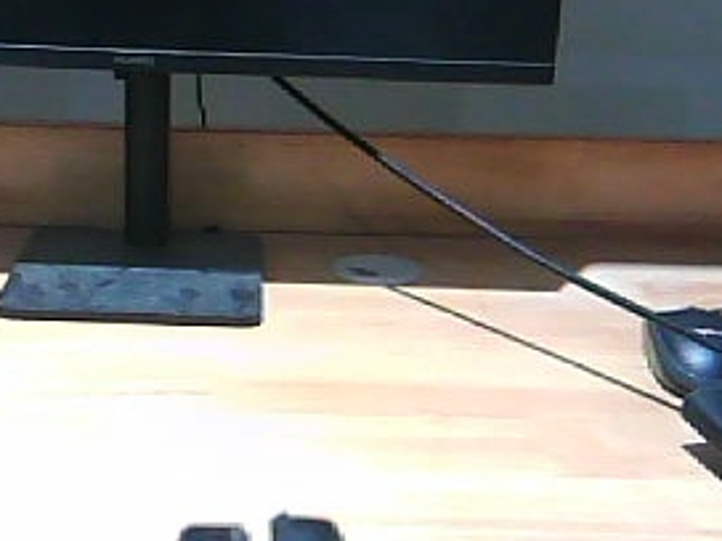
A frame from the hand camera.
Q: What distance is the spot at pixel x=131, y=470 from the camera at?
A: approx. 655 mm
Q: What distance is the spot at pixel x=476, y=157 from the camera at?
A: approx. 1064 mm
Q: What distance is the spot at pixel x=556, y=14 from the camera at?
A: approx. 855 mm
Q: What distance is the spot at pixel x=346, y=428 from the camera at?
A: approx. 726 mm
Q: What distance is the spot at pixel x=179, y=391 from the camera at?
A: approx. 751 mm
